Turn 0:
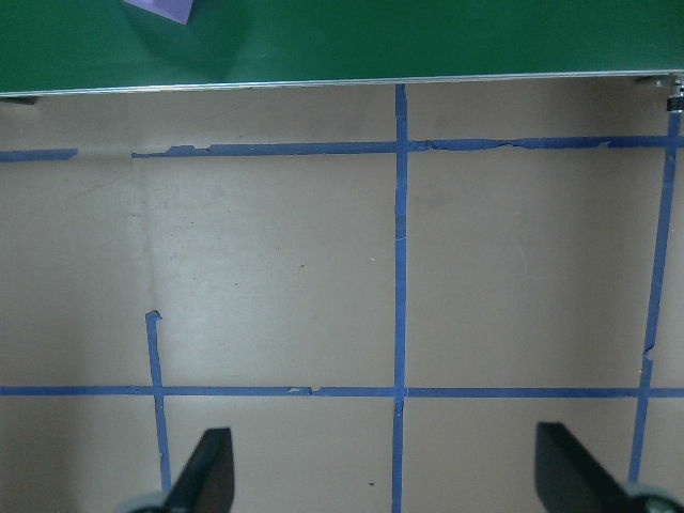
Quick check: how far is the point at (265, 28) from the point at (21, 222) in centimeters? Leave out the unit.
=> 31.0
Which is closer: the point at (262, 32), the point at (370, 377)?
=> point at (262, 32)
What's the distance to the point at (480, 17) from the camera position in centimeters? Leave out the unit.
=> 36.3
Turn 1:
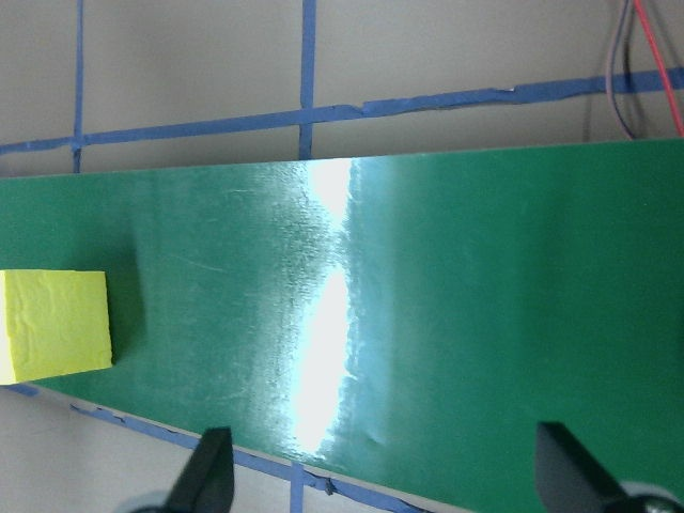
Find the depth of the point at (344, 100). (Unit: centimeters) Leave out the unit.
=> 31.2
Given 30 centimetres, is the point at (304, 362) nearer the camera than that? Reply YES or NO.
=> YES
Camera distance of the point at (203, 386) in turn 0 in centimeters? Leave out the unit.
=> 50.4
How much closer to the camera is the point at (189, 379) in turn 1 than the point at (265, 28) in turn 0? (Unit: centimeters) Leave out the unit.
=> 8.3
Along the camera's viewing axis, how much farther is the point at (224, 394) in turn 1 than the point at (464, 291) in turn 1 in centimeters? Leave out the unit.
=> 6.1
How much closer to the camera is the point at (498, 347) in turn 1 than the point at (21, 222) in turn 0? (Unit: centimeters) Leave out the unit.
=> 27.2
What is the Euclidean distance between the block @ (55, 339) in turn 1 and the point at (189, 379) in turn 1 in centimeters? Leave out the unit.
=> 8.6
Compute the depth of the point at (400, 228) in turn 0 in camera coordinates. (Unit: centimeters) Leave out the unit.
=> 46.2
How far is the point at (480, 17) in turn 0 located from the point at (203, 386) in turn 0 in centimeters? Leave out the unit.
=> 41.8
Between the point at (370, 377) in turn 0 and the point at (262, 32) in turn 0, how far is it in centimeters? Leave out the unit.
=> 32.6
